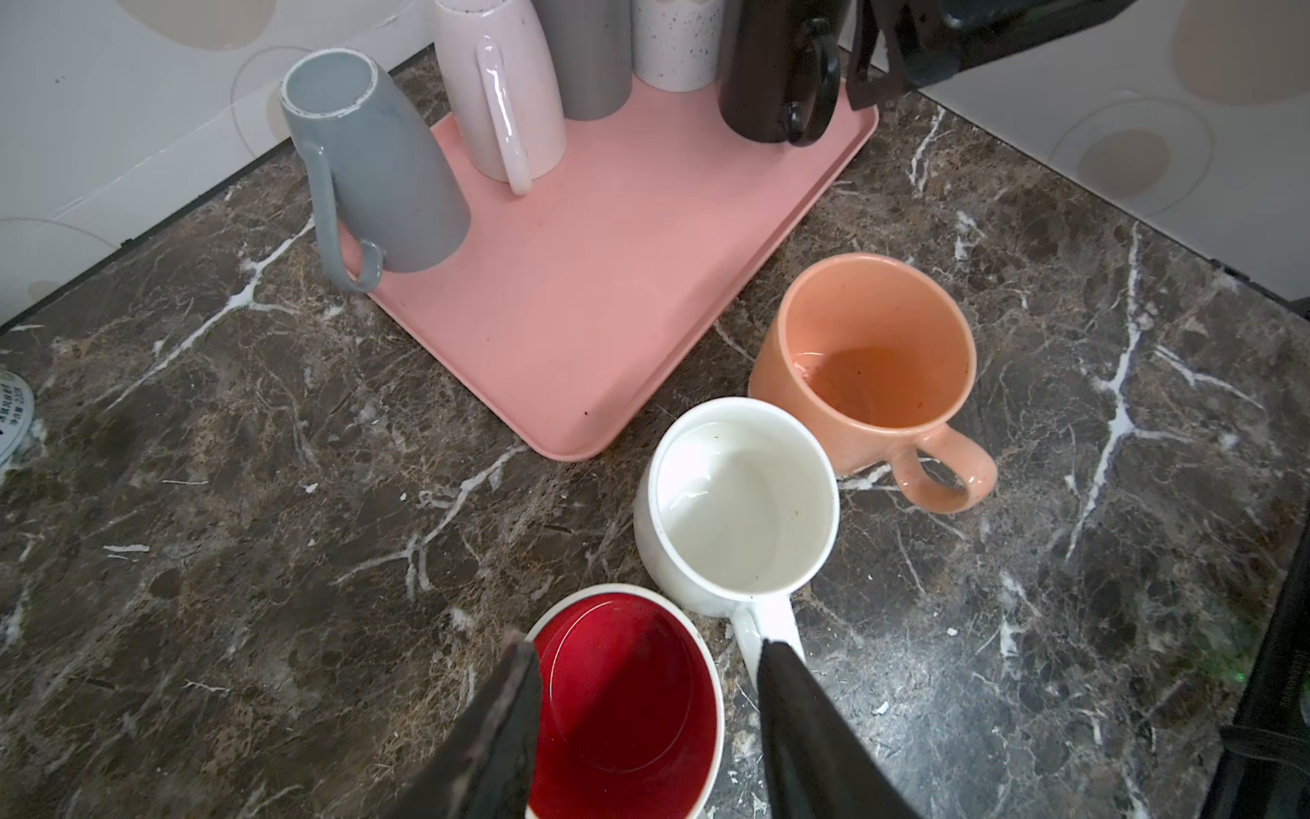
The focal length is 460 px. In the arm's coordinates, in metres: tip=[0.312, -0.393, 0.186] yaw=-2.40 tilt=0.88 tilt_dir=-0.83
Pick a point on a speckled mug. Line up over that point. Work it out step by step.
Speckled mug: pixel (673, 43)
Where the gripper would land: (645, 644)
Gap right in the picture ≈ 0.023 m
Gap up in the picture ≈ 0.397 m
Picture right, in the arm's axes = (cos(yaw), sin(yaw)) = (cos(-2.40), sin(-2.40)) = (-0.737, -0.675)
Picture up, in the arm's axes = (-sin(yaw), cos(yaw)) = (0.675, -0.737)
Move = gap right · picture right + gap up · picture up = 0.023 · (-0.737, -0.675) + 0.397 · (0.675, -0.737) = (0.251, -0.308) m
Goal = tip + move = (0.312, -0.393) + (0.251, -0.308) = (0.563, -0.701) m
Length of the move = √(0.251² + (-0.308)²) = 0.397 m
Lined up to begin with (within 0.02 m)? 0.397 ≥ 0.02, so no
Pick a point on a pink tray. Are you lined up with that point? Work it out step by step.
Pink tray: pixel (587, 305)
Where the gripper would land: (645, 644)
Gap right in the picture ≈ -0.040 m
Gap up in the picture ≈ 0.201 m
Picture right, in the arm's axes = (cos(yaw), sin(yaw)) = (cos(-2.40), sin(-2.40)) = (-0.737, -0.675)
Picture up, in the arm's axes = (-sin(yaw), cos(yaw)) = (0.675, -0.737)
Move = gap right · picture right + gap up · picture up = -0.040 · (-0.737, -0.675) + 0.201 · (0.675, -0.737) = (0.165, -0.121) m
Goal = tip + move = (0.312, -0.393) + (0.165, -0.121) = (0.477, -0.514) m
Length of the move = √(0.165² + (-0.121)²) = 0.205 m
Lined up (within 0.02 m)? 0.205 ≥ 0.02, so no
